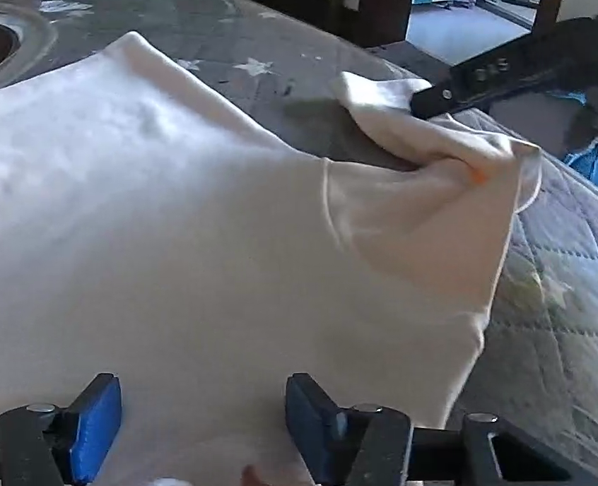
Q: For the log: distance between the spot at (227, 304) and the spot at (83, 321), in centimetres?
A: Somewhere around 5.4 cm.
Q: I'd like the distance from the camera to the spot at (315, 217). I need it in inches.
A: 9.0 in, roughly.
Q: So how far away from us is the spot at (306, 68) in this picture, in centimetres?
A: About 37.6 cm from the camera.
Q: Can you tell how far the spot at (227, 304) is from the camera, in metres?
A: The camera is 0.192 m from the spot at (227, 304).
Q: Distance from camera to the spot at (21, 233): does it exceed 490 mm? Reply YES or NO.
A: NO
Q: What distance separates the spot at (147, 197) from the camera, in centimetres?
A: Close to 23.5 cm.
